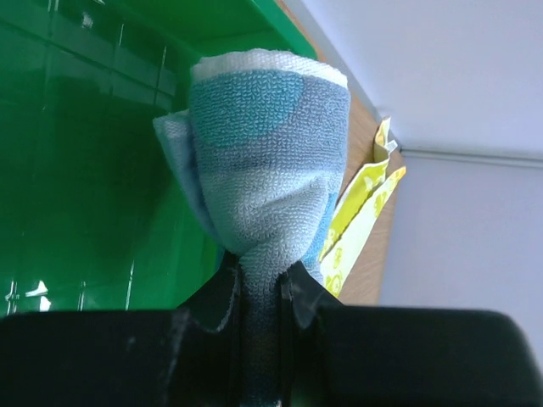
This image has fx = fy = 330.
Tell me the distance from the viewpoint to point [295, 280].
Depth: 9.5 centimetres.

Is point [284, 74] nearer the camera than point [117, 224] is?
yes

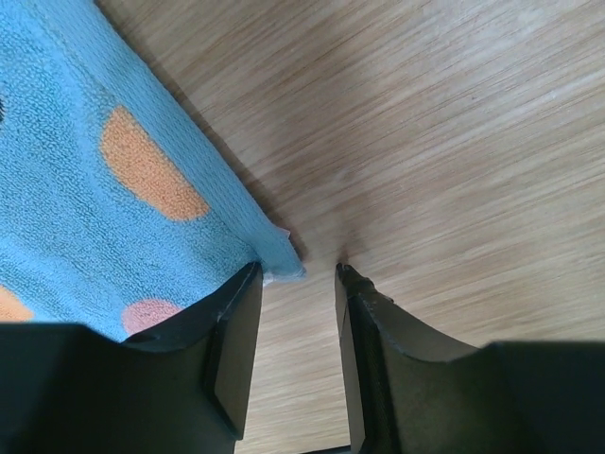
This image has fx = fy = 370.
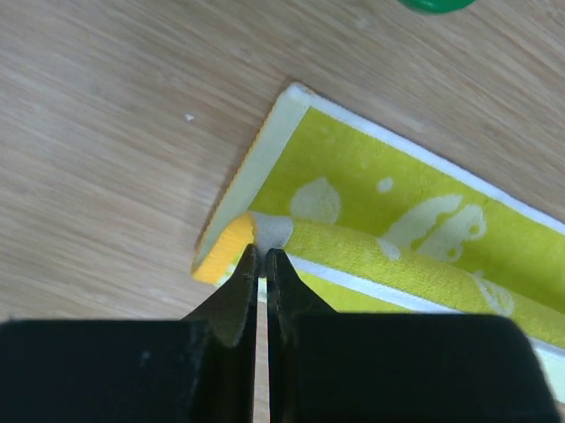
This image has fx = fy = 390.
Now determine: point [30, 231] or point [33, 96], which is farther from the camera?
Point [30, 231] is the more distant one.

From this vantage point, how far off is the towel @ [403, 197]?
23.0 centimetres from the camera.

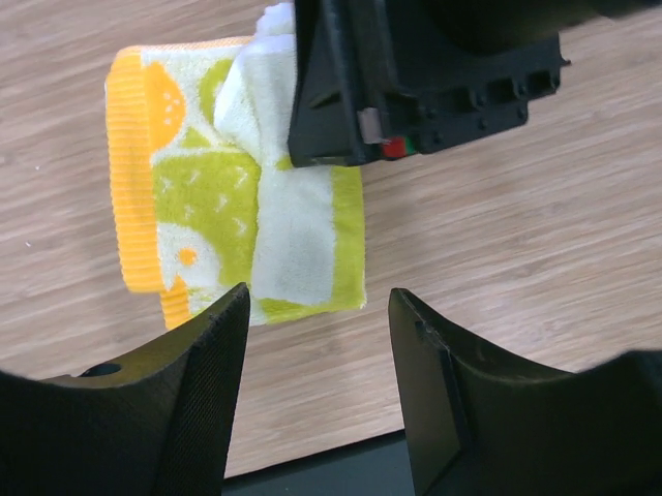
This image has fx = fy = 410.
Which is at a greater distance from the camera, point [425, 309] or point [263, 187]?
Probably point [263, 187].

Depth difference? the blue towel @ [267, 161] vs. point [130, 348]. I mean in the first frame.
By about 7.6 centimetres.

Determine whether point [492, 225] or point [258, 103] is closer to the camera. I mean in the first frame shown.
Point [258, 103] is the nearer one.

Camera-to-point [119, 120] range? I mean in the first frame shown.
I'd say 16.5 centimetres.

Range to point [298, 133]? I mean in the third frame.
20.7 centimetres.

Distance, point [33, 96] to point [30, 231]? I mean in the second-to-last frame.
Approximately 7.7 centimetres.

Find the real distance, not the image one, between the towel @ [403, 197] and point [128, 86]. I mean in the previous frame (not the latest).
Close to 16.1 centimetres.

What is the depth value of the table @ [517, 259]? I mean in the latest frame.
The table @ [517, 259] sits about 21.6 centimetres away.

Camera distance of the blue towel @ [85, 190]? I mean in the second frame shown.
Looks like 13.4 centimetres.

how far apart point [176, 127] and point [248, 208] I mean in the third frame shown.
About 5.9 centimetres, straight-line.

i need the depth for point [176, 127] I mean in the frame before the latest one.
Somewhere near 20.0 centimetres.

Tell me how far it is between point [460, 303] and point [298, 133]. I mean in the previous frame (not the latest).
About 12.3 centimetres apart.

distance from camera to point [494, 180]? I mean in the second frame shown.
Close to 12.0 centimetres.

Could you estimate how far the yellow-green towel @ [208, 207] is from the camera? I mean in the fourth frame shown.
Depth: 20.0 centimetres.

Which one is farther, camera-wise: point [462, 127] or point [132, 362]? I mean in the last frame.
Point [462, 127], by depth.

